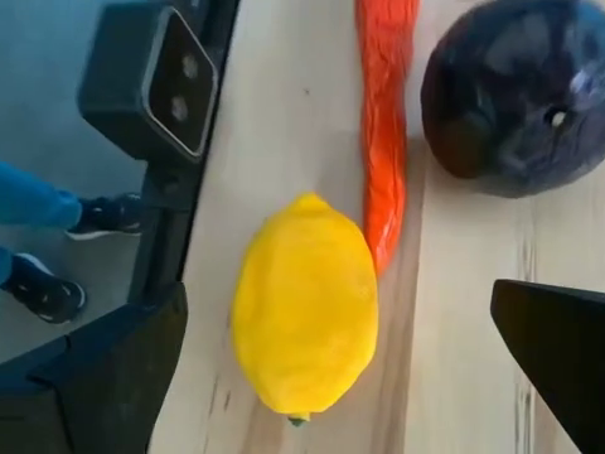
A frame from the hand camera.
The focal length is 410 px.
Which way would a fan aimed from the dark plum at [530, 93] at the red chilli at [387, 126] push the air, left or right as seen by the camera?
A) right B) left
Answer:
B
Using column numbers that increase to the right, is the column of the dark plum at [530, 93] the bigger number compared with the yellow lemon at [305, 303]?
A) no B) yes
Answer:
B
Scanning upward from the bottom edge of the image, which of the yellow lemon at [305, 303] or the red chilli at [387, 126] do you hit last?
A) the red chilli B) the yellow lemon
Answer:
A
